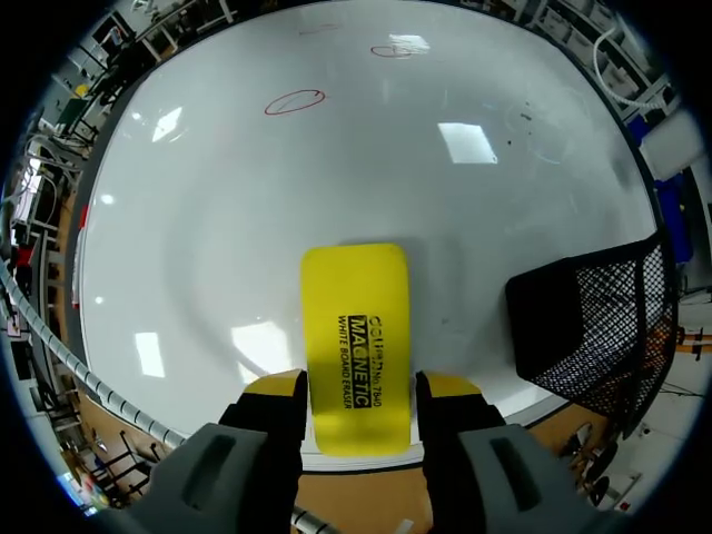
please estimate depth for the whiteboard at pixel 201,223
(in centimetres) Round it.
~14 centimetres.
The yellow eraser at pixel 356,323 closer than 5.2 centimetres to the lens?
No.
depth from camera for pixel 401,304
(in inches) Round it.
~4 inches.
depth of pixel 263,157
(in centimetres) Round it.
~14 centimetres.
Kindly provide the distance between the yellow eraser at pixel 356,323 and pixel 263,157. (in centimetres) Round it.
~13 centimetres.
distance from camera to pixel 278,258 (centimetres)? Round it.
~13 centimetres.
